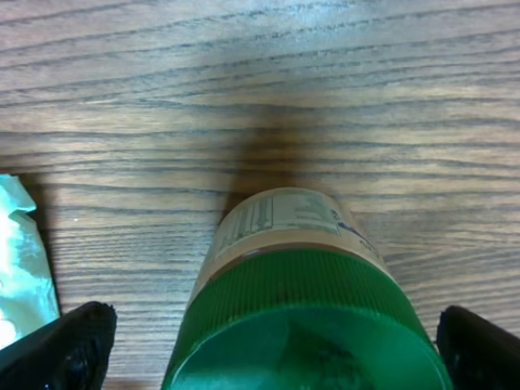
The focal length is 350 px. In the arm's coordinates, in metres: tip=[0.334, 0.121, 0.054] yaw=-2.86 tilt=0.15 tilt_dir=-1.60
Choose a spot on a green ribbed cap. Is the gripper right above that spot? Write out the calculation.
Green ribbed cap: at (300, 321)
Where the gripper would land: (272, 234)
Offset right in the picture ≈ 0.003 m
Offset up in the picture ≈ 0.019 m (as if seen from straight overhead; perspective puts the point's pixel below the landing spot)
Picture right, in the arm's axes = (cos(yaw), sin(yaw)) = (cos(-2.86), sin(-2.86)) = (-0.961, -0.278)
Picture up, in the arm's axes = (-sin(yaw), cos(yaw)) = (0.278, -0.961)
Move = offset right * picture right + offset up * picture up = 0.003 * (-0.961, -0.278) + 0.019 * (0.278, -0.961) = (0.002, -0.019) m
Target = tip + move = (0.334, 0.121) + (0.002, -0.019) = (0.336, 0.102) m
Length of the move = sqrt(0.002^2 + (-0.019)^2) = 0.019 m
Lined up (within 0.02 m)? 0.019 < 0.02, so yes
